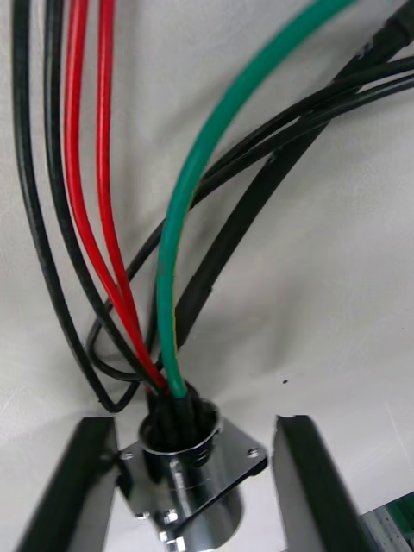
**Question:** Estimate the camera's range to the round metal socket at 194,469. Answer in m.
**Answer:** Roughly 0.085 m.

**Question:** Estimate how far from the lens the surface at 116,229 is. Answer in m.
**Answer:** Its depth is about 0.070 m.

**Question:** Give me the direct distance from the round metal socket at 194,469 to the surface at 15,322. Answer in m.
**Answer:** That's roughly 0.056 m.

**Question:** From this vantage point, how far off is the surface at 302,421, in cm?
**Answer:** I'd say 9.4 cm.

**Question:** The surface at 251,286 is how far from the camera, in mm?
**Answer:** I'd estimate 83 mm.

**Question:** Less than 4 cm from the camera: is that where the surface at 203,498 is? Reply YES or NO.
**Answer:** NO.

